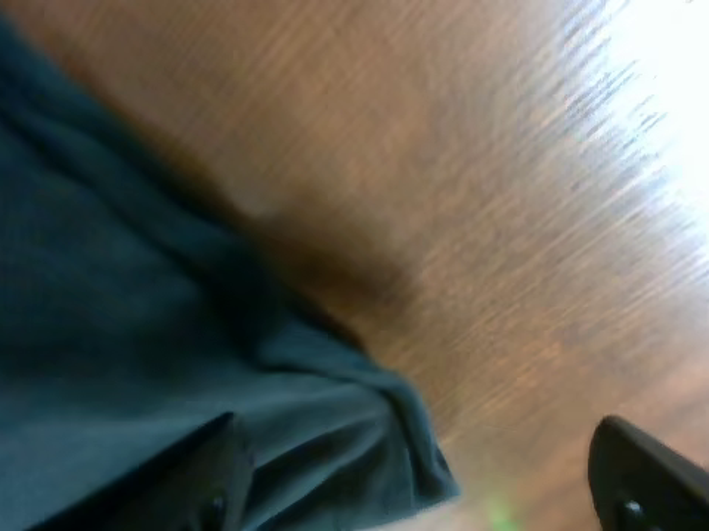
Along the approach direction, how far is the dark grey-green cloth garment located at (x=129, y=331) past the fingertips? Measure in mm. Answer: 22 mm.
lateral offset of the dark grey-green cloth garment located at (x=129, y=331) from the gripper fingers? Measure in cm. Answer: Left: 6.7 cm.
